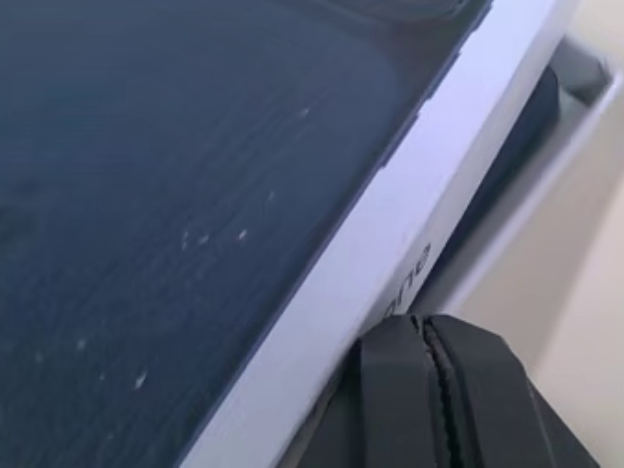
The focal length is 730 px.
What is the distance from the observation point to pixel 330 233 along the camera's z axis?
0.295ft

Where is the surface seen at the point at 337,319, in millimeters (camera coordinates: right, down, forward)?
(3, 10, 84)

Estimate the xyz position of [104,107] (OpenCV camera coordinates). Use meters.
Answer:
(-0.027, -0.017, 0.100)

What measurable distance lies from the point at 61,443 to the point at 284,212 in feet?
0.121

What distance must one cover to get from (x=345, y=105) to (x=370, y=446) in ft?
0.168

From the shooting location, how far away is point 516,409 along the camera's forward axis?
0.229 ft

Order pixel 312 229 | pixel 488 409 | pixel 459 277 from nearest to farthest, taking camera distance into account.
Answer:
pixel 488 409 → pixel 312 229 → pixel 459 277

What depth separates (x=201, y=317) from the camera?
0.083 meters

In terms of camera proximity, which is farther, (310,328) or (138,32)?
(138,32)

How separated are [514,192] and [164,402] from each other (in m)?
0.094

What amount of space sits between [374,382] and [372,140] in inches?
1.42

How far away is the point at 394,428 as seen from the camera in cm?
6.8

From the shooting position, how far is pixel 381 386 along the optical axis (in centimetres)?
7.4

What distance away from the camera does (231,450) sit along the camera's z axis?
7.6cm

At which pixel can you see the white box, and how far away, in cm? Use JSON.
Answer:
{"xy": [571, 126], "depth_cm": 15.8}

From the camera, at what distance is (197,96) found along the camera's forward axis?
10.1cm

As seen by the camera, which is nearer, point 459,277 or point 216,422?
point 216,422

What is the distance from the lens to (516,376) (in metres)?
0.076
